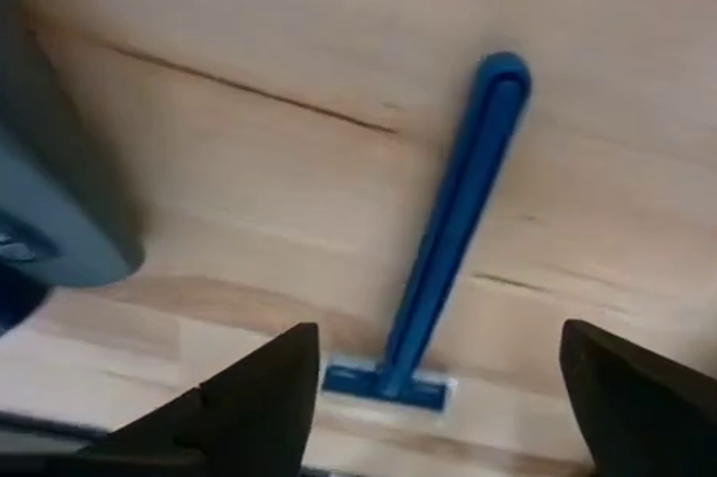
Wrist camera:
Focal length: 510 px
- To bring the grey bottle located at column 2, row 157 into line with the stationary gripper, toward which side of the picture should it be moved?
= right
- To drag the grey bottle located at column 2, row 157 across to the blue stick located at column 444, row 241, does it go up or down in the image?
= down
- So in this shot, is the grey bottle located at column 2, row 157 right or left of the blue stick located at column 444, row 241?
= left
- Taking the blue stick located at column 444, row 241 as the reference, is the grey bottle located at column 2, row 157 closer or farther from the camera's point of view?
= closer
